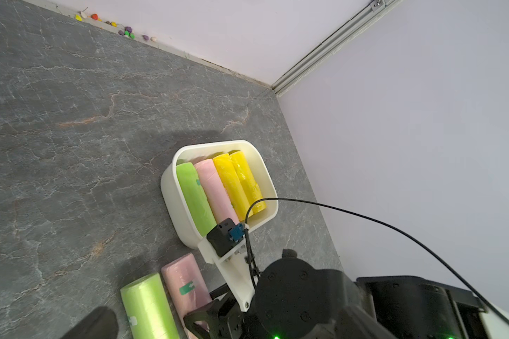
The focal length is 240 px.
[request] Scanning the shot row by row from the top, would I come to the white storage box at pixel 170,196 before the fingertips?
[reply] Yes.
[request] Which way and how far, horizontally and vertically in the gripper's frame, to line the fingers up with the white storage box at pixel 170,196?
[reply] The sideways and vertical offset from the gripper's axis to the white storage box at pixel 170,196 is 8cm to the left and 10cm down.
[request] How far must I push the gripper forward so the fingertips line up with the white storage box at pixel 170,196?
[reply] 26cm from the fingertips.
